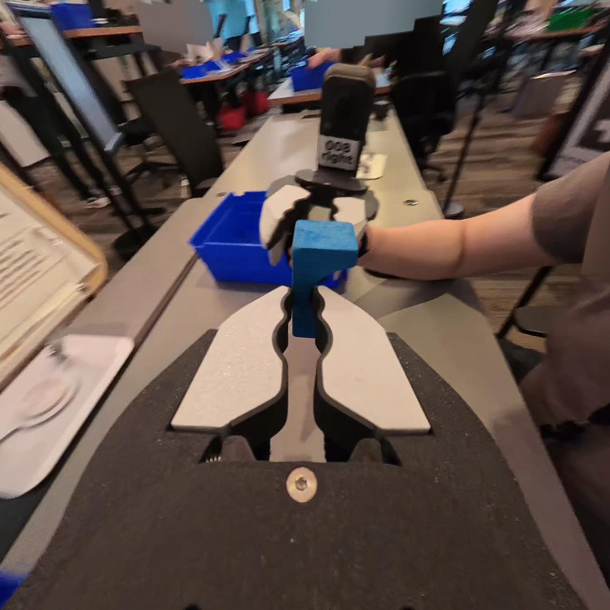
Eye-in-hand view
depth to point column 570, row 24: 107.9 in
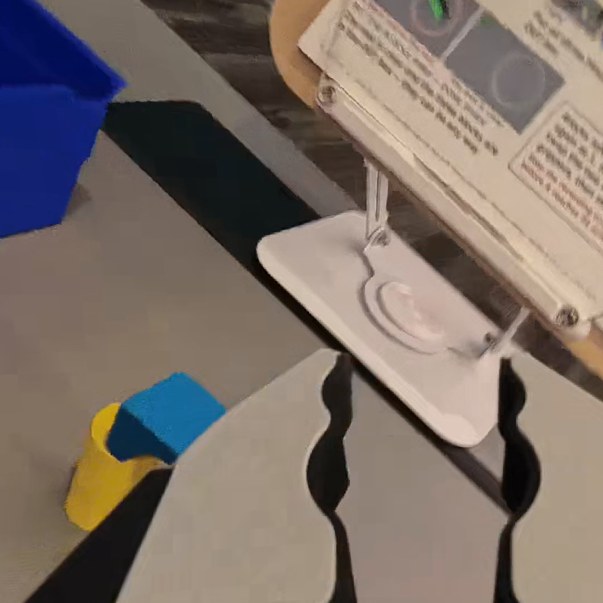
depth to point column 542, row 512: 3.0 in
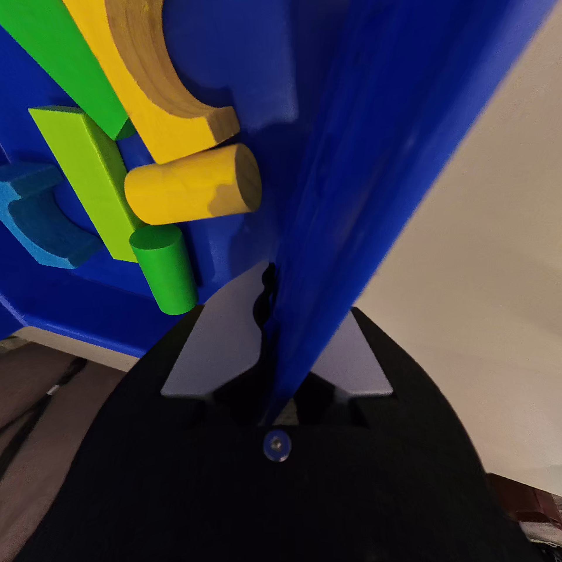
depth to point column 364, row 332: 3.3 in
